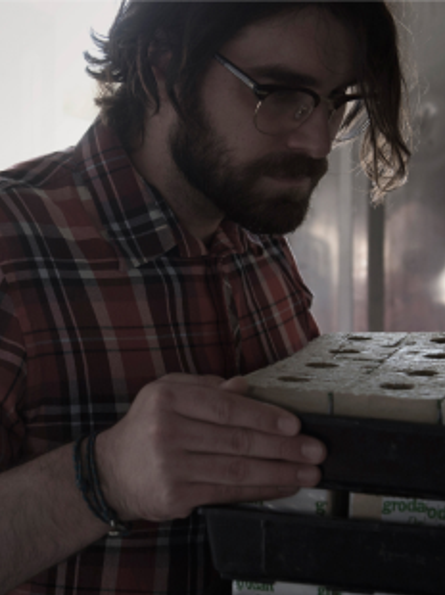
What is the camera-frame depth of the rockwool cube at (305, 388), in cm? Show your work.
Opposite edges: (245, 377), (351, 382)
True size parallel to the image plane ~ 9.2 cm
Apparent size = sqrt((351 - 245)**2 + (382 - 377)**2) = 106 px
Focal length ~ 800 px
Depth = focal length * true size / apparent size = 800 * 9.2 / 106 = 69.4 cm
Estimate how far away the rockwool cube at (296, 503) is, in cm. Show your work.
Opposite edges: (248, 503), (333, 509)
True size parallel to the image plane ~ 7.2 cm
Apparent size = sqrt((333 - 248)**2 + (509 - 503)**2) = 85 px
Depth = focal length * true size / apparent size = 800 * 7.2 / 85 = 67.8 cm
